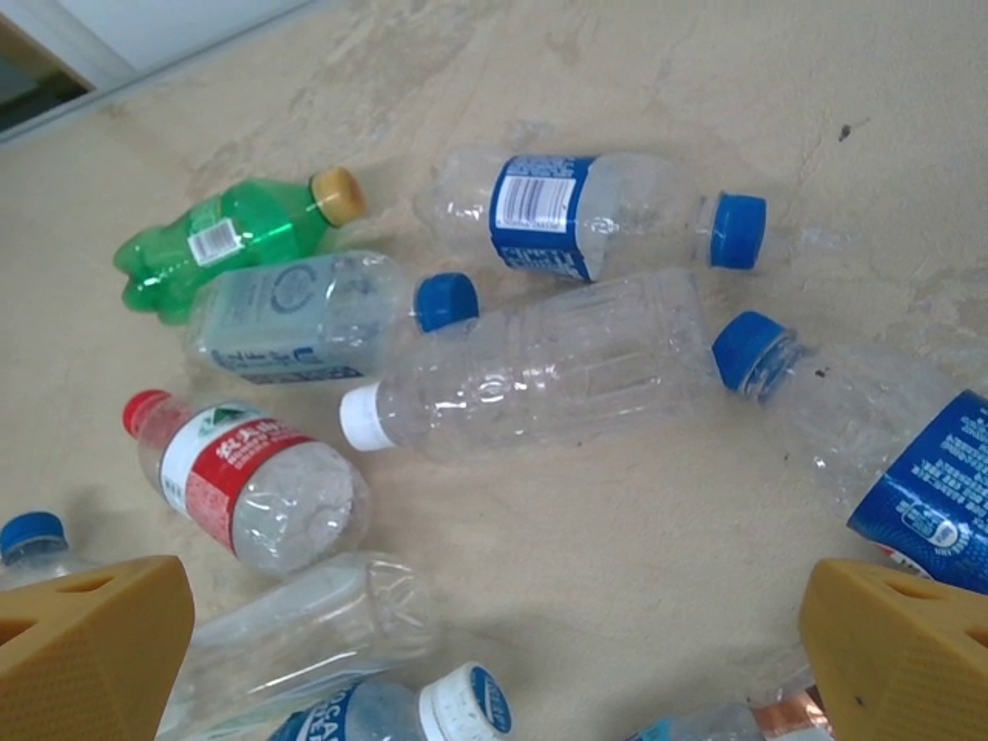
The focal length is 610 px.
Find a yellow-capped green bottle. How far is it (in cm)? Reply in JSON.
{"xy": [263, 223], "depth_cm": 34.2}
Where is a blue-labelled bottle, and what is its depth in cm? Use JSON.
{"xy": [465, 706], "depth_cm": 20.9}
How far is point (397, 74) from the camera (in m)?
0.422
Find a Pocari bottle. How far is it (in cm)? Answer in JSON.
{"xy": [889, 433], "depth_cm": 18.0}
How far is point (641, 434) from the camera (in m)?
0.265
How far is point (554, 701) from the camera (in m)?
0.241
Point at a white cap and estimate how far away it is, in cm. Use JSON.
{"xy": [365, 433], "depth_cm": 27.3}
